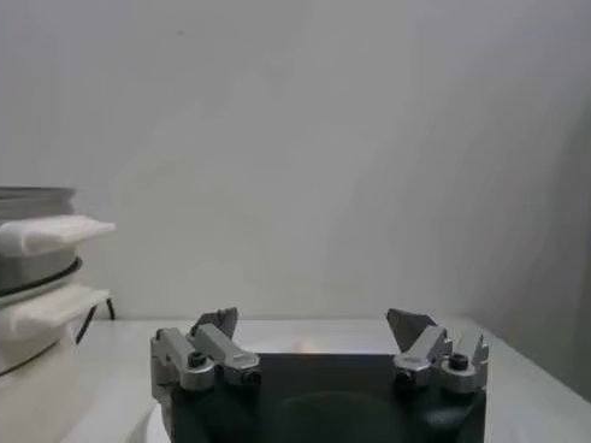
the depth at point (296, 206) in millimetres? Roughly 632 mm
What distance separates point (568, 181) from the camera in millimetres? Roughly 652 mm
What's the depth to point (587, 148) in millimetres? Roughly 646 mm
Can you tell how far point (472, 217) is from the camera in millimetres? Roughly 653 mm
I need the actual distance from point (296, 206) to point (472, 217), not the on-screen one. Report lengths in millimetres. Roughly 293 mm
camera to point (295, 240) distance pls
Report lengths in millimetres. Roughly 638 mm
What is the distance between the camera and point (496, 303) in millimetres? Roughly 675 mm
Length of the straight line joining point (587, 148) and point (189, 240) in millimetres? Roughly 670 mm
